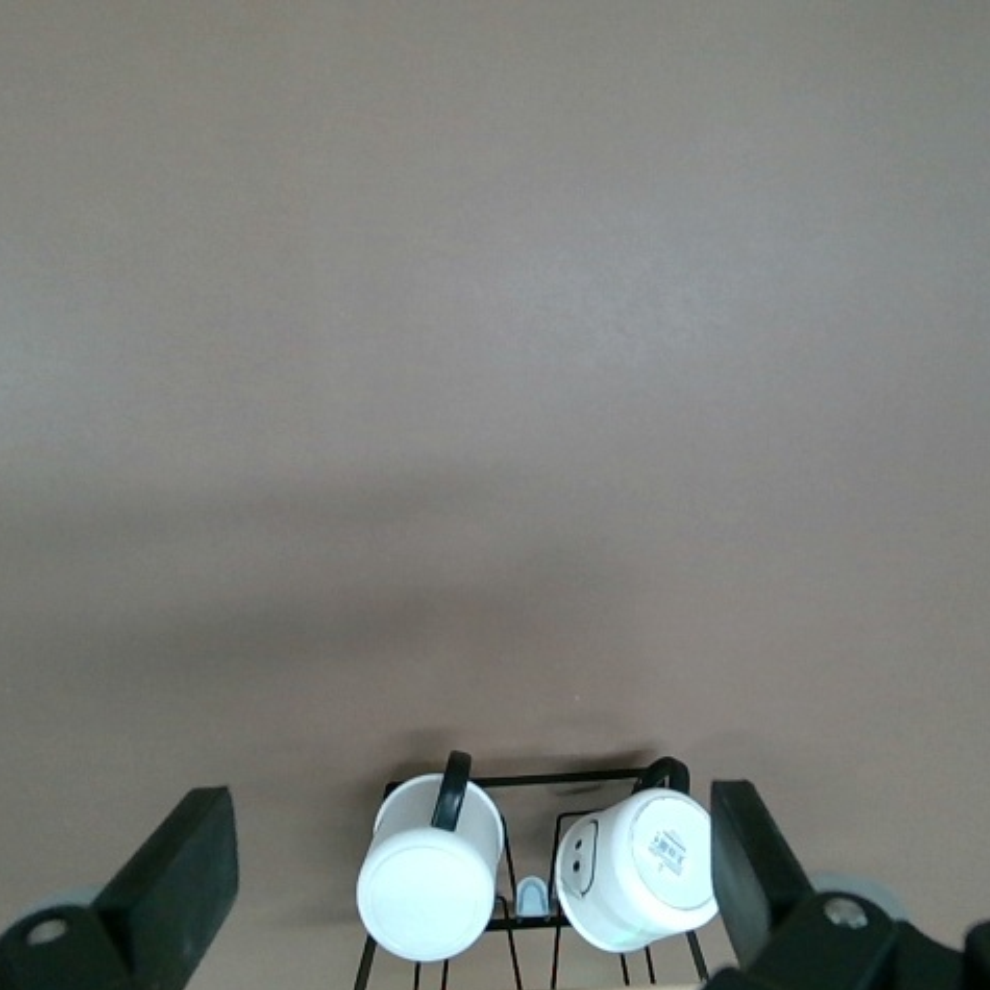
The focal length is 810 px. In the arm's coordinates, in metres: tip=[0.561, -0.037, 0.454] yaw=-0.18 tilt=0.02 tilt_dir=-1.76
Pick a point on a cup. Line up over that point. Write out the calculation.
Cup: at (428, 870)
Going straight down, the gripper lands at: (508, 501)
Error right in the picture ≈ -0.050 m
Error up in the picture ≈ -0.209 m
Picture right, in the arm's axes = (cos(yaw), sin(yaw)) = (cos(-0.18), sin(-0.18)) = (0.984, -0.179)
Picture up, in the arm's axes = (-sin(yaw), cos(yaw)) = (0.179, 0.984)
Move = error right × picture right + error up × picture up = -0.050 × (0.984, -0.179) + (-0.209) × (0.179, 0.984) = (-0.087, -0.197) m
New position = tip + move = (0.561, -0.037) + (-0.087, -0.197) = (0.474, -0.234) m
Distance to move = √((-0.087)² + (-0.197)²) = 0.215 m
Lined up to begin with (within 0.02 m)? 0.215 ≥ 0.02, so no
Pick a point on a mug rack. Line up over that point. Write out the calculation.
Mug rack: at (670, 772)
Going straight down, the gripper lands at: (508, 501)
Error right in the picture ≈ 0.115 m
Error up in the picture ≈ -0.189 m
Picture right, in the arm's axes = (cos(yaw), sin(yaw)) = (cos(-0.18), sin(-0.18)) = (0.984, -0.179)
Picture up, in the arm's axes = (-sin(yaw), cos(yaw)) = (0.179, 0.984)
Move = error right × picture right + error up × picture up = 0.115 × (0.984, -0.179) + (-0.189) × (0.179, 0.984) = (0.079, -0.207) m
New position = tip + move = (0.561, -0.037) + (0.079, -0.207) = (0.640, -0.244) m
Distance to move = √(0.079² + (-0.207)²) = 0.222 m
Lined up to begin with (within 0.02 m)? 0.222 ≥ 0.02, so no
